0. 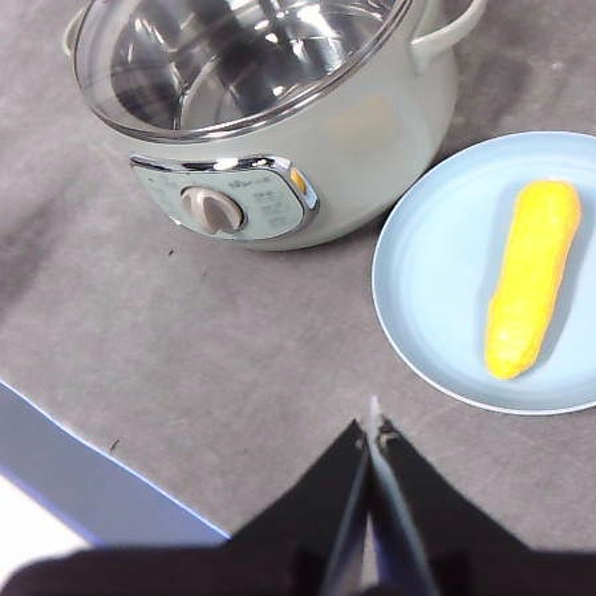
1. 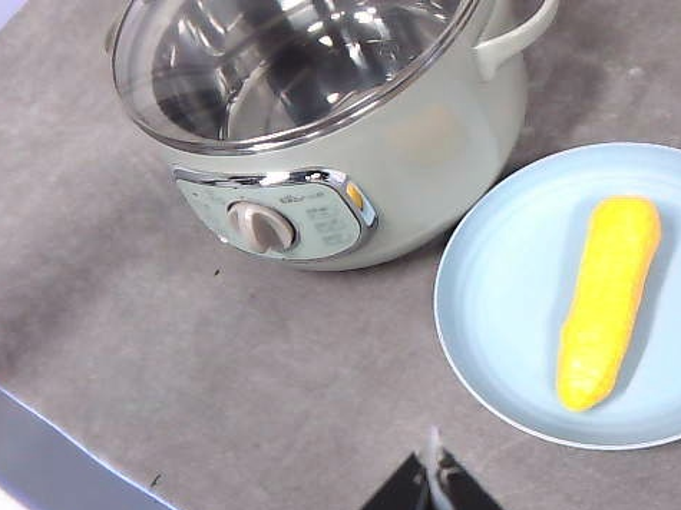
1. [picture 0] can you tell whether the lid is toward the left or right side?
left
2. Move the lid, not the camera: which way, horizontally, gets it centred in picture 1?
right
